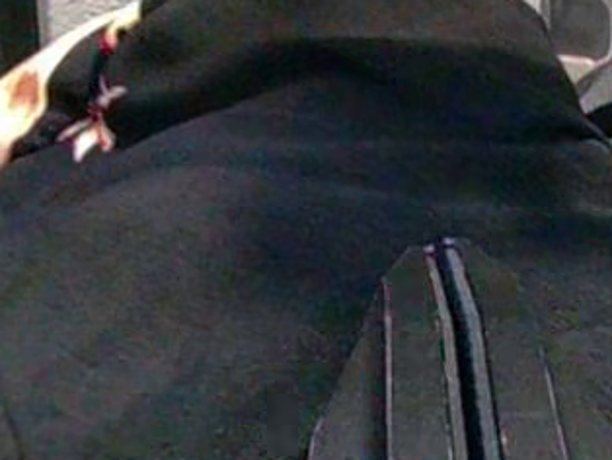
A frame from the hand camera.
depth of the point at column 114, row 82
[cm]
17.3 cm
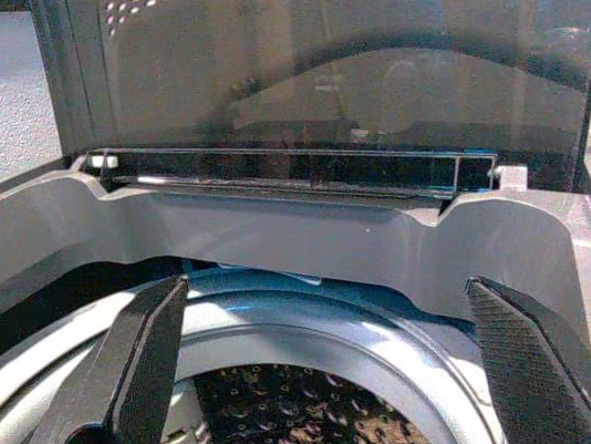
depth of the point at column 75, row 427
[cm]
6.4 cm
